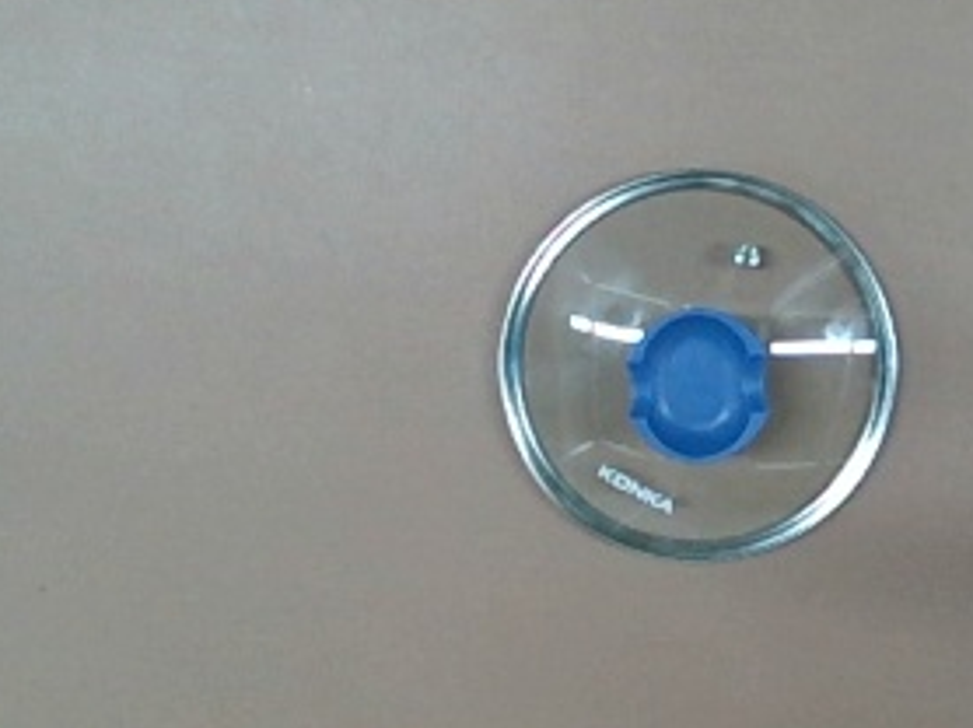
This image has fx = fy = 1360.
### Is the blue knob narrower than a width of 3 cm?
No.

### Left or right: in which direction does the blue knob need to move to be horizontally centred, with the camera kept still?
Left.

